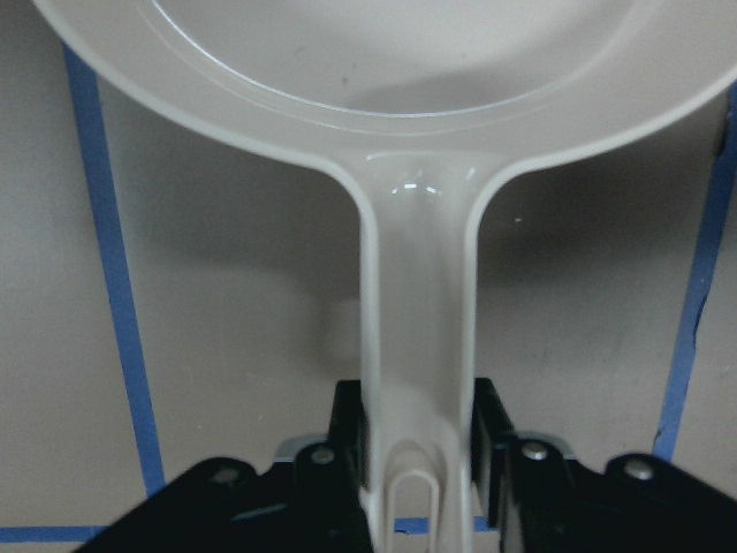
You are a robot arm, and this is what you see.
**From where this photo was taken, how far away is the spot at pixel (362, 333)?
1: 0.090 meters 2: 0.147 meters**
2: 0.147 meters

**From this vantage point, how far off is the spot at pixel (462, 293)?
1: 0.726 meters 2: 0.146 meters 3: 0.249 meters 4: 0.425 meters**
2: 0.146 meters

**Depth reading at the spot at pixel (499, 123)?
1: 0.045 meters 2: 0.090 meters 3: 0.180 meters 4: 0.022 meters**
3: 0.180 meters

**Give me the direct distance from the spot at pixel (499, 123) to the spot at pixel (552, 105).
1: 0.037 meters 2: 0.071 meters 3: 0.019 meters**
3: 0.019 meters

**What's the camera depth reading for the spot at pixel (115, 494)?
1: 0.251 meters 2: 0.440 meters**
1: 0.251 meters

